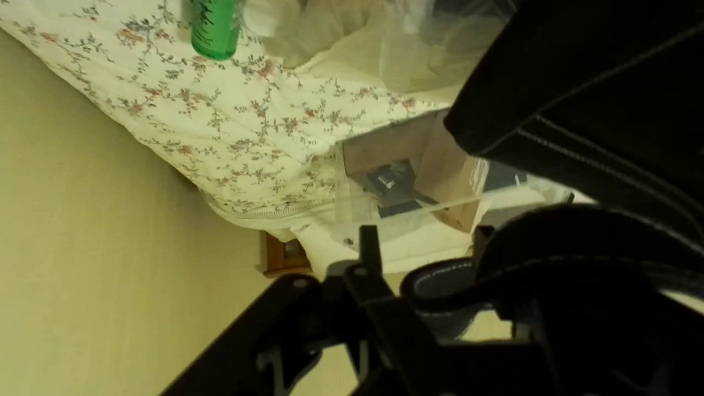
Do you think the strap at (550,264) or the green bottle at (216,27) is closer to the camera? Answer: Pretty sure it's the strap.
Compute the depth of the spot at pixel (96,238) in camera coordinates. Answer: Maybe 95.2 centimeters.
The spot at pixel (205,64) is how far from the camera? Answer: Maybe 71.4 centimeters.
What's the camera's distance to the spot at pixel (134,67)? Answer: It's roughly 68.2 centimeters from the lens.
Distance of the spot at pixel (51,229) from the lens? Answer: Its depth is about 81.5 centimeters.
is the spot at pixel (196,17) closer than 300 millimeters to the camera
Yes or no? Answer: No.
